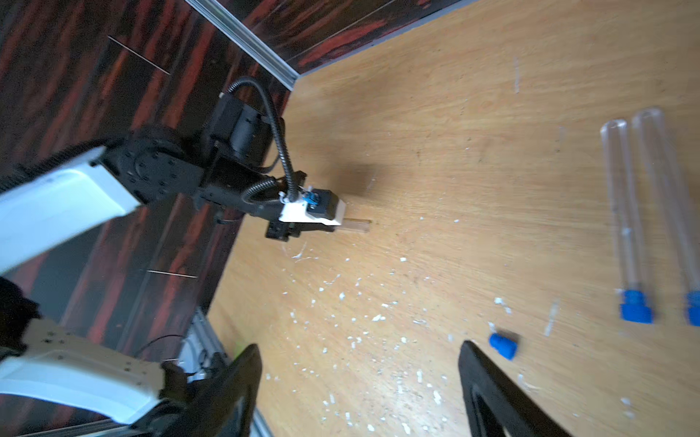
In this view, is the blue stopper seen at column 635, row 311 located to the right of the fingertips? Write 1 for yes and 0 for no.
1
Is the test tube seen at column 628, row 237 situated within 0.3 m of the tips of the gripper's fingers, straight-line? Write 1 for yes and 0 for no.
1
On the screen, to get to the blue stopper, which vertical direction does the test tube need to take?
down
